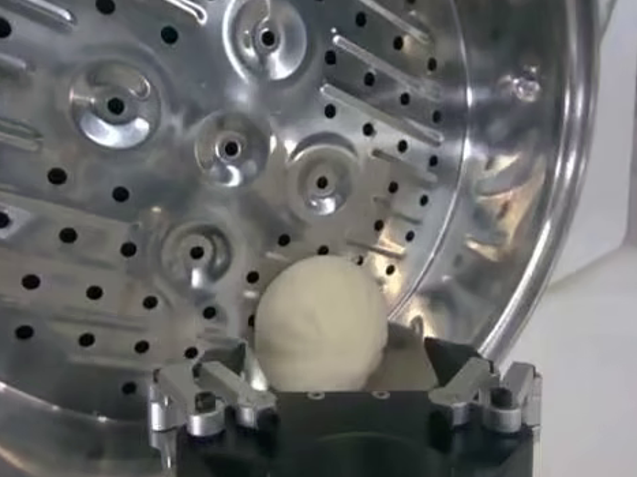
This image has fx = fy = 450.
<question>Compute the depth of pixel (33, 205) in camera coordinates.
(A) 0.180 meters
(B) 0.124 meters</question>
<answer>(A)</answer>
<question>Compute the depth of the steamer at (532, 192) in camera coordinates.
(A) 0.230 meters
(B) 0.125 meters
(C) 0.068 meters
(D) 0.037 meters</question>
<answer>(A)</answer>
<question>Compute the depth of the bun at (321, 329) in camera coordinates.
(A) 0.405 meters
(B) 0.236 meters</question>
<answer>(B)</answer>
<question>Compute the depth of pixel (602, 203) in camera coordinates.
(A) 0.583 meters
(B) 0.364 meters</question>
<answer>(A)</answer>
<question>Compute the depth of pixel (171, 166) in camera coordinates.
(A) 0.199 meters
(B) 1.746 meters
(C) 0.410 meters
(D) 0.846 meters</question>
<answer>(A)</answer>
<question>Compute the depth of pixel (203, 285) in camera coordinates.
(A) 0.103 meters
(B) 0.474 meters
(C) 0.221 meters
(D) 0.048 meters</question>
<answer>(C)</answer>
